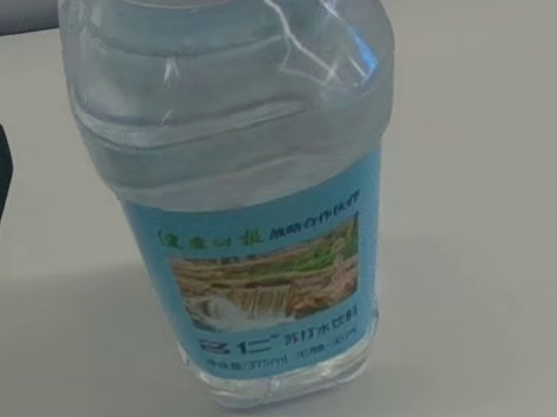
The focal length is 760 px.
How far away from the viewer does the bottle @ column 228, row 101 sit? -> About 0.121 metres
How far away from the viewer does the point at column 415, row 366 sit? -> About 0.231 metres
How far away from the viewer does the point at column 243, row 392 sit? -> About 0.213 metres
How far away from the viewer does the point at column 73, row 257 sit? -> About 0.263 metres
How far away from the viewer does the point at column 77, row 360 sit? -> About 0.241 metres
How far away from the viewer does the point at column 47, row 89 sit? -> About 0.311 metres
